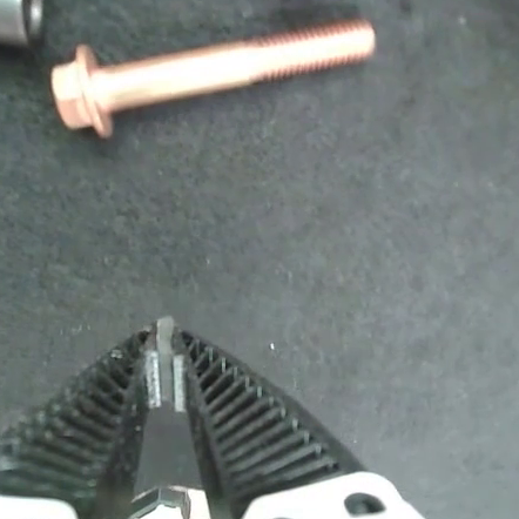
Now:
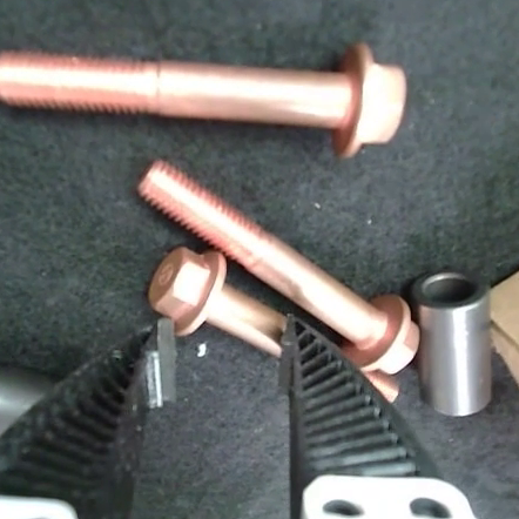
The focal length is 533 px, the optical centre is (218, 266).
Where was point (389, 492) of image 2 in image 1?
on the gripper
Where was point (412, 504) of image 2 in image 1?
on the gripper
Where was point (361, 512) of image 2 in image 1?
on the gripper
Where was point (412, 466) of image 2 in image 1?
on the gripper
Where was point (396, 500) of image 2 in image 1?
on the gripper
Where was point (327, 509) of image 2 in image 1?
on the gripper
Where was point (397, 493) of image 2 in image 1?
on the gripper
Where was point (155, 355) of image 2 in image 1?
on the gripper
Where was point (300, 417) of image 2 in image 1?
on the gripper
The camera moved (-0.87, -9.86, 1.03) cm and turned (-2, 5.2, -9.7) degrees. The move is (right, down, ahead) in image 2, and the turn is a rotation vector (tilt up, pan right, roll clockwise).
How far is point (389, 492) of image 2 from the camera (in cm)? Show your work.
Match in image 1: it moves with the camera, so can't triangulate
Estimated depth ≈ 7.7 cm
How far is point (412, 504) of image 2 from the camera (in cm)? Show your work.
Match in image 1: it moves with the camera, so can't triangulate
Estimated depth ≈ 7.7 cm
